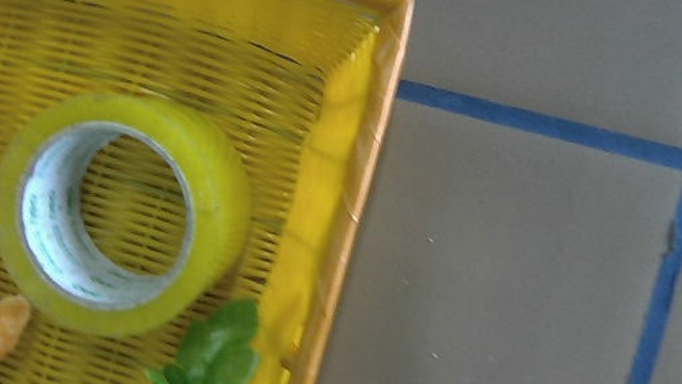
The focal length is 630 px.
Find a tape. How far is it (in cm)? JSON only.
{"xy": [76, 285], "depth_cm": 29.2}
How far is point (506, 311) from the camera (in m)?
0.310
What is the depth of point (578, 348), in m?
0.305
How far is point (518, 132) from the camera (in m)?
0.308
